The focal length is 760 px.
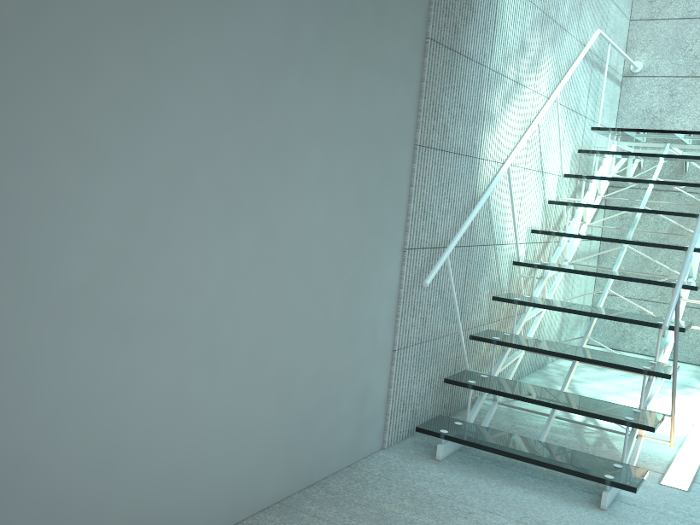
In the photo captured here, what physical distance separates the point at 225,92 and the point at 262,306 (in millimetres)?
634

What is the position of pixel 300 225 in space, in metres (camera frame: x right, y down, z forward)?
(-0.15, -0.11, 2.33)

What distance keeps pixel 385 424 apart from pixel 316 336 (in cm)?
72

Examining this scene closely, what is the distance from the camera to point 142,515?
1.90 metres

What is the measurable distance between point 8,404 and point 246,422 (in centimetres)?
83

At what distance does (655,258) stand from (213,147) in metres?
4.46

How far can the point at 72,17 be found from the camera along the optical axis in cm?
153

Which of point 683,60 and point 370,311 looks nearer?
point 370,311

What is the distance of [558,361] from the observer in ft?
16.8

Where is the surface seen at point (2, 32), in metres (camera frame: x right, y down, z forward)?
(-0.65, -0.43, 1.40)

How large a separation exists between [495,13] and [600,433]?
199 cm

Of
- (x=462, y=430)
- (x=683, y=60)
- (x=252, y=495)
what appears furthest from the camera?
(x=683, y=60)

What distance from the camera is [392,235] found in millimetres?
2871

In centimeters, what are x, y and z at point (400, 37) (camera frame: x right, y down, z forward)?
(18, -80, 272)

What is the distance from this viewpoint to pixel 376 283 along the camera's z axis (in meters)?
2.82

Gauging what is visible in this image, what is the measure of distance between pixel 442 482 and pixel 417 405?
541 mm

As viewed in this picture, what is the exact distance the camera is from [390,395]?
3.02 m

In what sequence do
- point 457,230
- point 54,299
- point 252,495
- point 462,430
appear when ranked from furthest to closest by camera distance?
1. point 457,230
2. point 462,430
3. point 252,495
4. point 54,299

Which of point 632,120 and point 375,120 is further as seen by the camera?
point 632,120

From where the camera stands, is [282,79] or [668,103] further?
[668,103]

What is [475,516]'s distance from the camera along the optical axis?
2494mm

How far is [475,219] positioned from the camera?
3.53m

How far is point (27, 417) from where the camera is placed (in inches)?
61.5
